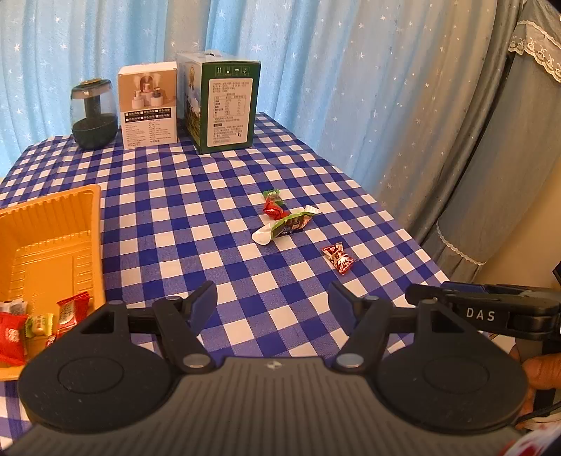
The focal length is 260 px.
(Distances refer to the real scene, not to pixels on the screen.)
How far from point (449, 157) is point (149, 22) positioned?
4.482ft

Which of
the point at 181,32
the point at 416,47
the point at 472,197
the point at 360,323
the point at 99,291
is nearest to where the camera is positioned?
the point at 360,323

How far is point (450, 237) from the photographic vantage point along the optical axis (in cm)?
108.7

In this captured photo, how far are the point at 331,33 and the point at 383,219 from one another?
0.65m

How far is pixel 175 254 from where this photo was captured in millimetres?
341

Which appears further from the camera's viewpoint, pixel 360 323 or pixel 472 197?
pixel 472 197

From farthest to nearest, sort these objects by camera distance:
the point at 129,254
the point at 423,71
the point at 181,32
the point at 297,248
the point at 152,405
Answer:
the point at 423,71
the point at 181,32
the point at 297,248
the point at 129,254
the point at 152,405

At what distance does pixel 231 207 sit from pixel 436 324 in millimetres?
384

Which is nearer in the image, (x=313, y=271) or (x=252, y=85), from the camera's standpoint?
(x=313, y=271)

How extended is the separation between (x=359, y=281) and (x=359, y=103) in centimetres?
75.4

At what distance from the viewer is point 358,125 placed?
3.021 ft

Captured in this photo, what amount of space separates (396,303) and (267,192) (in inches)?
11.05

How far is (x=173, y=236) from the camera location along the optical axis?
1.195ft

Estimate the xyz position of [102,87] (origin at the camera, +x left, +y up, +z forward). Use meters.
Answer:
(0.398, 0.313, 0.454)

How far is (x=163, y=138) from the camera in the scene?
1.822 feet

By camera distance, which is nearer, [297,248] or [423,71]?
[297,248]

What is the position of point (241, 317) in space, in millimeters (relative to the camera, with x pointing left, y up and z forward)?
(38, -111, 290)

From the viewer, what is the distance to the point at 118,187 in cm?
42.1

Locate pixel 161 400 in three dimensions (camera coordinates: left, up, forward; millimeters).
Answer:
(24, -39, 43)

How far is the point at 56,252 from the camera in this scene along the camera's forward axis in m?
0.29

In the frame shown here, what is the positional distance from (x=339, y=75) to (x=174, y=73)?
586 millimetres

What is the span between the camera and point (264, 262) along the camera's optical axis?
357mm

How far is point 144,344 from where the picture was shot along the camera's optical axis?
0.23 metres
